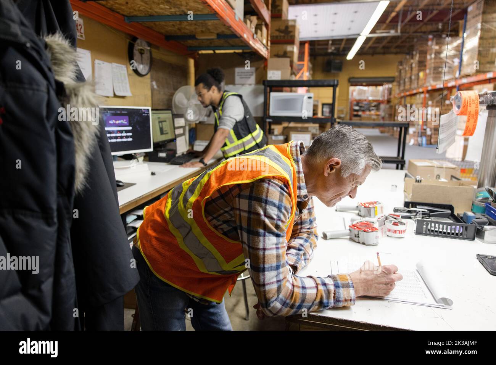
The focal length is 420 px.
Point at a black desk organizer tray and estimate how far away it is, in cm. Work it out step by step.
Position in the image: (442, 225)
Endpoints: (404, 206), (474, 234)
Span in the image = √((474 - 404)² + (234 - 206)²) = 75 px
Actual span ≈ 31.9 cm
Depth = focal length × actual span / span in the image = 420 × 31.9 / 75 = 178.6 cm
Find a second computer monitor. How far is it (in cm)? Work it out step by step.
Position in the image: (163, 126)
Endpoints: (161, 110), (163, 141)
Span in the image = √((163 - 161)² + (141 - 110)²) = 31 px
Actual span ≈ 23.8 cm
Depth = focal length × actual span / span in the image = 420 × 23.8 / 31 = 322.5 cm
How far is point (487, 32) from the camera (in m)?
4.010
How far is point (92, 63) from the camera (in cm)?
250.8
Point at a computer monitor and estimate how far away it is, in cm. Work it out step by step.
Position in the image: (127, 129)
Endpoints: (100, 106), (153, 150)
Span in the image = √((153 - 100)² + (150 - 106)²) = 69 px
Actual span ≈ 42.4 cm
Depth = focal length × actual span / span in the image = 420 × 42.4 / 69 = 258.1 cm
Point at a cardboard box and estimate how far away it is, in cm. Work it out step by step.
Position in the image: (441, 193)
Endpoints: (403, 189), (474, 196)
Span in the image = √((474 - 403)² + (196 - 189)²) = 71 px
Actual span ≈ 34.6 cm
Depth = focal length × actual span / span in the image = 420 × 34.6 / 71 = 204.7 cm
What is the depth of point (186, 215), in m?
1.264
